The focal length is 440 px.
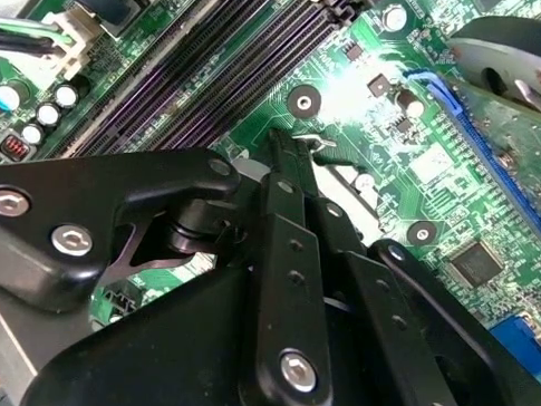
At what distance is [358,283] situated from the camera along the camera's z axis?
96 millimetres

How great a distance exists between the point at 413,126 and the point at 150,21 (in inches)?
3.89

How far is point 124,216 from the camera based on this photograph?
0.090 metres

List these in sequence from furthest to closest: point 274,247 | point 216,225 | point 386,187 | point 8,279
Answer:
point 386,187 → point 216,225 → point 274,247 → point 8,279

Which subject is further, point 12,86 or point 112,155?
point 12,86

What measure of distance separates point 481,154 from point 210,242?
106 millimetres

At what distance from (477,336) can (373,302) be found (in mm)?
31

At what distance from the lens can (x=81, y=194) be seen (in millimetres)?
81

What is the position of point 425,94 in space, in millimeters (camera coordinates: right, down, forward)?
(55, -39, 157)

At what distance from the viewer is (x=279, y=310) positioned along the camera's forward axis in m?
0.076

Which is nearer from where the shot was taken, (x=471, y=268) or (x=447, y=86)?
(x=447, y=86)

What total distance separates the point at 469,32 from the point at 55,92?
123 mm

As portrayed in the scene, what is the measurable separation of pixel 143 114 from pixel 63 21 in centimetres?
4.0

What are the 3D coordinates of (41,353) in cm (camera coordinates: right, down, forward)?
(-3.4, 2.2, 6.5)

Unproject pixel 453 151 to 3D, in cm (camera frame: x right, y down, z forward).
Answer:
(6.9, -2.0, 16.9)

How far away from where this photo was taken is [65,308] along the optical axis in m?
0.071

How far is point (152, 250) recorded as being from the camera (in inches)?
4.53

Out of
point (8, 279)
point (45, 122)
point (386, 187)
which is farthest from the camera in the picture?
point (386, 187)

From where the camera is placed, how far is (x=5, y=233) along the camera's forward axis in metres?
0.065

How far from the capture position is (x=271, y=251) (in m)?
0.089

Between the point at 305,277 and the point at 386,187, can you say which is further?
the point at 386,187

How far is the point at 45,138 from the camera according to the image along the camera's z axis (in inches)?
5.76

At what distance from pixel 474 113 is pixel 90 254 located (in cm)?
12.0
